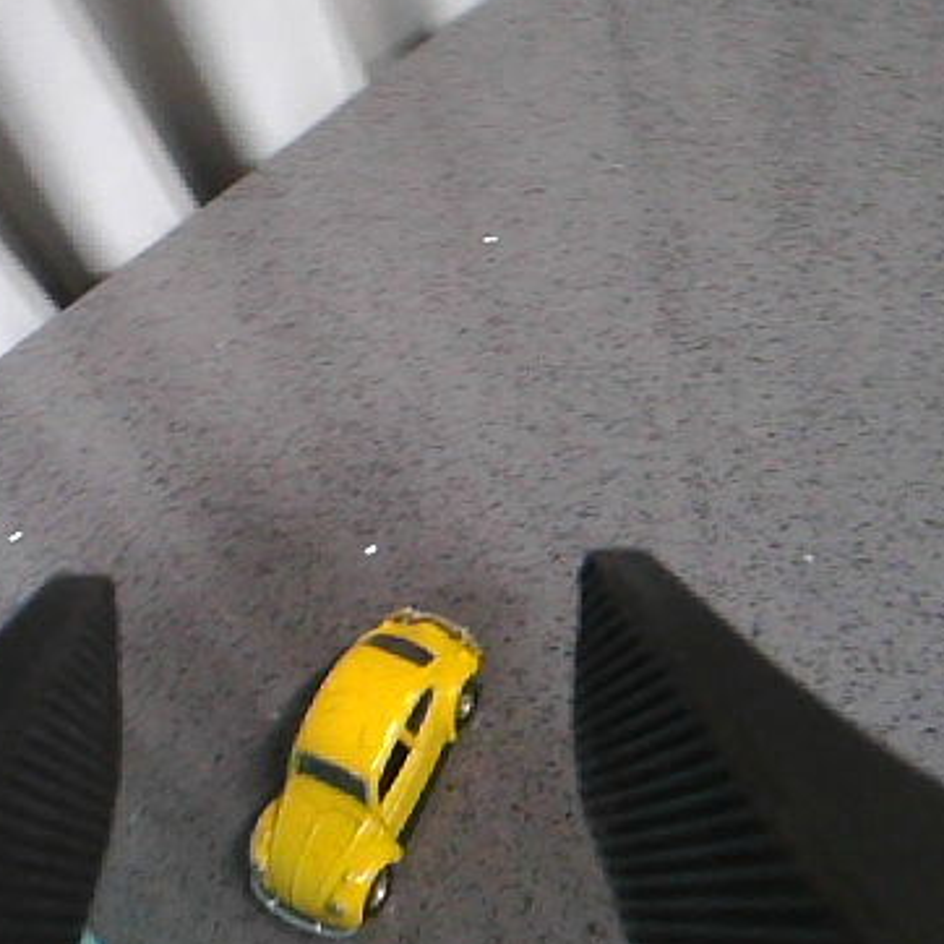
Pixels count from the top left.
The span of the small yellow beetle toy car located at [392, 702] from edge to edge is 5.0 cm.
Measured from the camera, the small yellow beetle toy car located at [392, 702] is 45.0 cm away.
